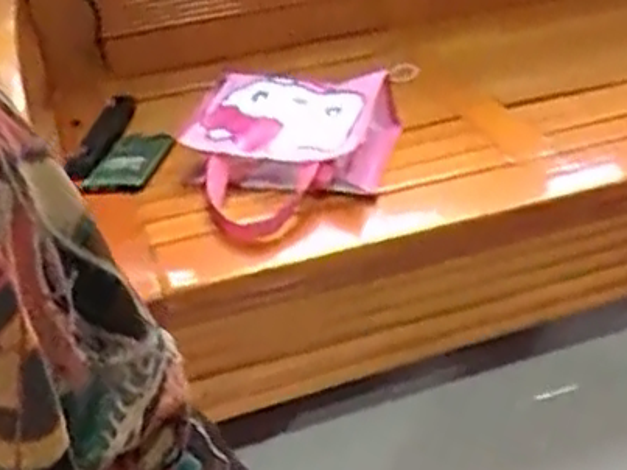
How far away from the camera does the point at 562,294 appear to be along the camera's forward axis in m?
1.156

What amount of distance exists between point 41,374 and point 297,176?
32.17 inches

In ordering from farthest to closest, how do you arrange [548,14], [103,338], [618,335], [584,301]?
[548,14]
[618,335]
[584,301]
[103,338]

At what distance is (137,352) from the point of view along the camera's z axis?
0.282 m

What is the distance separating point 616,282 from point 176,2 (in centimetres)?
75.7

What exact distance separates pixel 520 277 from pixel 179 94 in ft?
1.746

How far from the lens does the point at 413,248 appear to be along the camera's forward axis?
41.49 inches

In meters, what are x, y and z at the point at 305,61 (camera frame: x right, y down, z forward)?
(-0.012, -0.276, 1.387)

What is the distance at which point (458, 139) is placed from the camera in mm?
1188

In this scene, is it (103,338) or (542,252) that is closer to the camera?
(103,338)

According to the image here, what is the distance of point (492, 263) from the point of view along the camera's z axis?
106.9 centimetres

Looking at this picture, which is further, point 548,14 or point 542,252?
point 548,14

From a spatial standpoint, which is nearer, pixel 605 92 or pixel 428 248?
pixel 428 248

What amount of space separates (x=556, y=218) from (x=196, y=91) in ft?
1.692

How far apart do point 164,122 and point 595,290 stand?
63.0cm

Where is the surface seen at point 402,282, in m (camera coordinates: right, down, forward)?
(0.106, 0.056, 1.033)

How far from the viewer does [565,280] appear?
3.735 ft

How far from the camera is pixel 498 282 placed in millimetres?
1078

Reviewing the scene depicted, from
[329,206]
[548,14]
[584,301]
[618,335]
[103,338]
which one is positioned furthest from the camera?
[548,14]

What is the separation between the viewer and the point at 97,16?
4.344 feet

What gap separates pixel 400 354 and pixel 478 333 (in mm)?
123

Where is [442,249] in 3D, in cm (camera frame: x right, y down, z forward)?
(15.7, 1.8, 105.1)

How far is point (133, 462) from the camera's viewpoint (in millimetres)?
293
